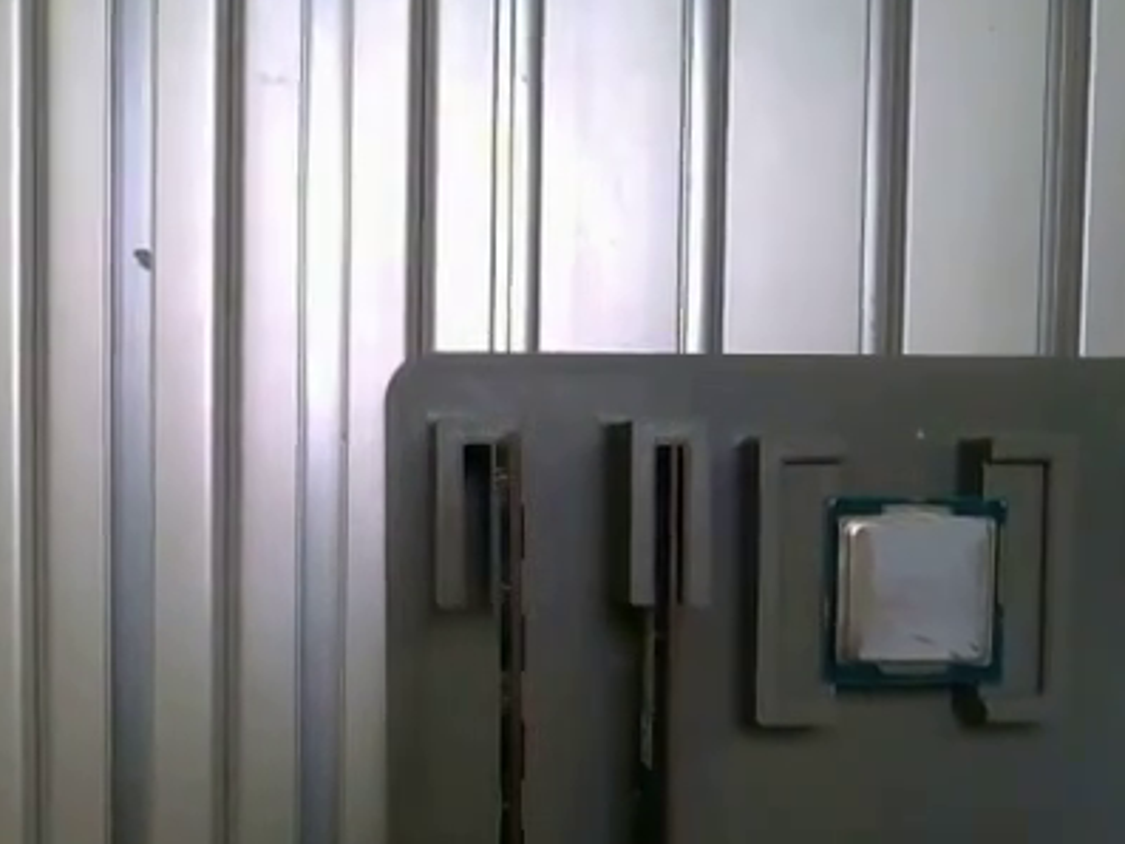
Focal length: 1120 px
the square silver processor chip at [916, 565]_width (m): 0.03
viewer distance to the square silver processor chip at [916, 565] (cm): 22
